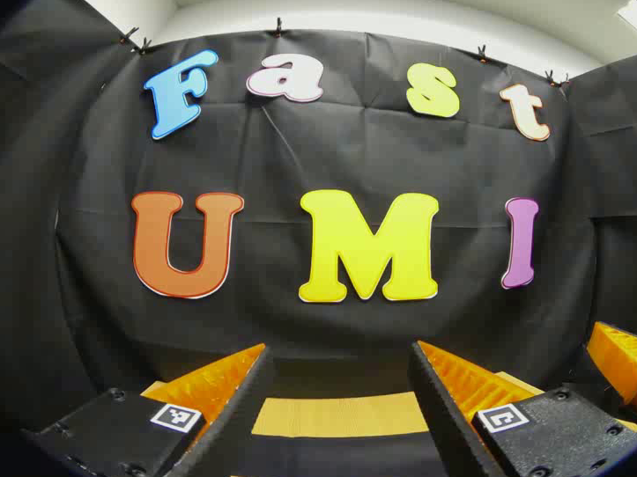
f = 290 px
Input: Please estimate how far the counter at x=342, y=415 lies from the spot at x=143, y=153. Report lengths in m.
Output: ~0.896 m
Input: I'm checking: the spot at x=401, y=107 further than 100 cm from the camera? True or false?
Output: False
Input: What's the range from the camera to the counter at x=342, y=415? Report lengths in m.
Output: ~0.559 m
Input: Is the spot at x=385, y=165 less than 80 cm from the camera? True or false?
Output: True
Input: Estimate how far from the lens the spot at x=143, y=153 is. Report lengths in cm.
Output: ~60.4 cm
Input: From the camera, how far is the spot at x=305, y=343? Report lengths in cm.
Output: ~60.0 cm
